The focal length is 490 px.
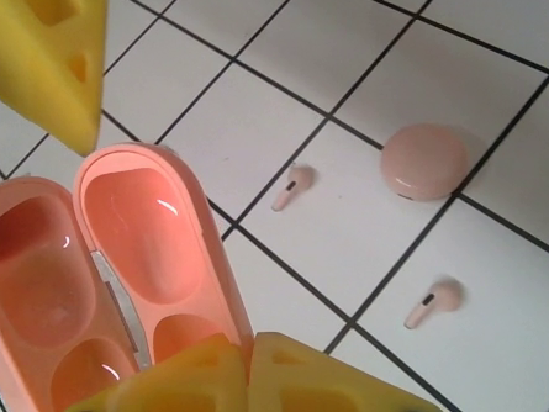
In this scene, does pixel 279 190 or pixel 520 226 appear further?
pixel 279 190

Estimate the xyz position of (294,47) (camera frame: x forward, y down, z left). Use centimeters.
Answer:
(37.6, -12.4, -1.5)

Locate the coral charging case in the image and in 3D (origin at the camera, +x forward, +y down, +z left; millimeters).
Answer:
(90, 264), at (91, 11, 35)

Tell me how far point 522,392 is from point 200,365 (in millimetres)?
234

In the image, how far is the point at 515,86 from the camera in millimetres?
316

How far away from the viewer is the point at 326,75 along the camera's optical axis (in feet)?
1.174

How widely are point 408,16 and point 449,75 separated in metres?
0.061

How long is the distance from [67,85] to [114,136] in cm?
31.1

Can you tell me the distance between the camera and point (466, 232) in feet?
0.958

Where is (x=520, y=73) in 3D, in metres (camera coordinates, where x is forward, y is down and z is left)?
(0.319, -0.085, -0.157)

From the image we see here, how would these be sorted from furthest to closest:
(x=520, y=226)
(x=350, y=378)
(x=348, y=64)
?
1. (x=348, y=64)
2. (x=520, y=226)
3. (x=350, y=378)

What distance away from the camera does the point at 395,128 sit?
12.91 inches

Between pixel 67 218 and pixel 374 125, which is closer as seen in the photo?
pixel 67 218

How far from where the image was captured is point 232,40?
0.395 meters

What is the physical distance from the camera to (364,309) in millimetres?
291

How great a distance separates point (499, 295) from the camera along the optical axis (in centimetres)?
27.6

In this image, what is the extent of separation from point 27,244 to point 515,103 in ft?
1.013

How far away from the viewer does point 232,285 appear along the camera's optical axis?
83 millimetres
